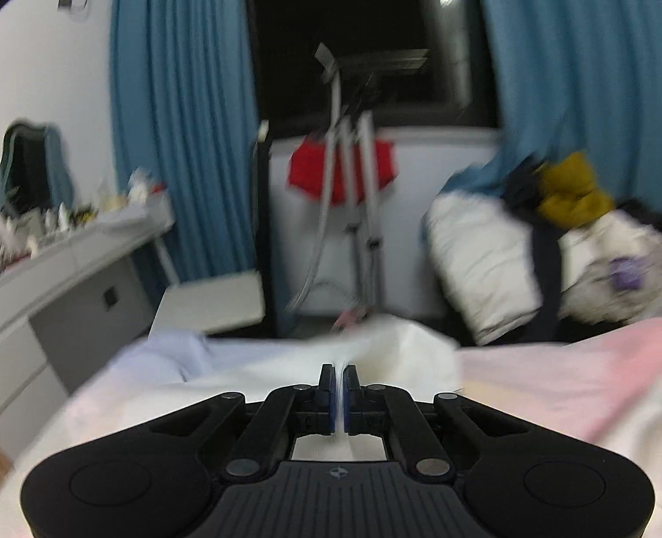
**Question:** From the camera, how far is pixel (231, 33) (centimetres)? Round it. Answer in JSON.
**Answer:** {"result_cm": 113}

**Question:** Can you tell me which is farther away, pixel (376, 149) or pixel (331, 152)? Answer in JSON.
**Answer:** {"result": "pixel (376, 149)"}

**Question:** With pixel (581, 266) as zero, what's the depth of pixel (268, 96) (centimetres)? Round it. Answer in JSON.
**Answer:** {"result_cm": 75}

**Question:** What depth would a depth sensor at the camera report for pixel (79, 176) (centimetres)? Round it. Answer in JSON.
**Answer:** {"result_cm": 130}

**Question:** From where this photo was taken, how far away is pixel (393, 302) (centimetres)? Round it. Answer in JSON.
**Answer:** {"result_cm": 155}

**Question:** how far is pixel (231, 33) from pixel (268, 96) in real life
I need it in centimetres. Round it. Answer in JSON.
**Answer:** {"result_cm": 38}

